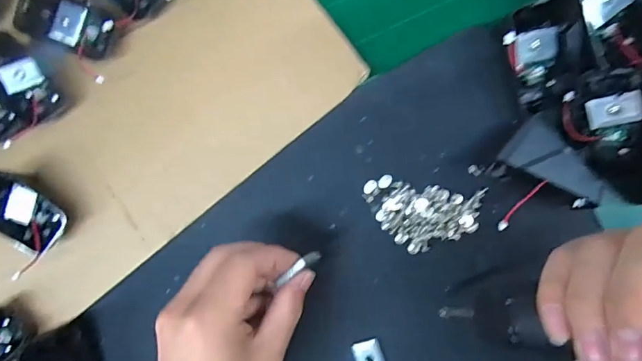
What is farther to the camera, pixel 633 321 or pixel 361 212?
pixel 361 212

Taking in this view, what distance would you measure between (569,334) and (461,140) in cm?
15.4

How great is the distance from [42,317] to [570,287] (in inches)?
15.67

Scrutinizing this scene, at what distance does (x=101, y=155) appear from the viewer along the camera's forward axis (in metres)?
0.352

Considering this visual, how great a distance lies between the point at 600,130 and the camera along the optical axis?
259 mm

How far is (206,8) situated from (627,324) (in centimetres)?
33.4

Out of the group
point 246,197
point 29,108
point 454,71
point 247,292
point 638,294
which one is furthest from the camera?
point 29,108

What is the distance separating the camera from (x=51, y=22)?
0.331m

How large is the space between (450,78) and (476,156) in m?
0.058

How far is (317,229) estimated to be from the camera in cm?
30.8

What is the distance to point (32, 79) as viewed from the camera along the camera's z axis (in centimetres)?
34.8

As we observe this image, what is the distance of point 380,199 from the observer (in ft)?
0.965

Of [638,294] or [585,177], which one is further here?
[585,177]

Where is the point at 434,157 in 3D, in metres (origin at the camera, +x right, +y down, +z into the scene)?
(0.082, -0.017, 0.286)

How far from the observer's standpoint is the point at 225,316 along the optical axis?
0.731 feet

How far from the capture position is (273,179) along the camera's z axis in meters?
0.308

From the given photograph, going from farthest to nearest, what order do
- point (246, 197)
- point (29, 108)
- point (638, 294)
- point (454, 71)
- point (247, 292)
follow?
point (29, 108) > point (246, 197) > point (454, 71) > point (247, 292) > point (638, 294)

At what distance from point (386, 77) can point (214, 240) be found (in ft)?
0.579

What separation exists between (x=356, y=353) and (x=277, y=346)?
8.5 centimetres

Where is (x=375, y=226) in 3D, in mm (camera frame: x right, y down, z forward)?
(41, 34, 298)

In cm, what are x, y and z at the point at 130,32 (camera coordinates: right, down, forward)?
(-14.9, -11.7, 32.7)

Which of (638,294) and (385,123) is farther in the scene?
(385,123)

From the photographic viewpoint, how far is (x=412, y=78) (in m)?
0.288
